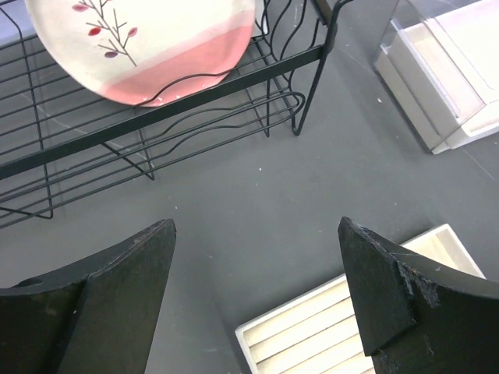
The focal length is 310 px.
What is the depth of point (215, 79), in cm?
37.3
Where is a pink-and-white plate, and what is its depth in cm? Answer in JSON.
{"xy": [125, 48], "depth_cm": 31.3}
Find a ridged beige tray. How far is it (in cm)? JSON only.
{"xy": [309, 335], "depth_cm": 28.6}
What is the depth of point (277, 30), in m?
0.409
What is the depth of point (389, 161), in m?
0.344
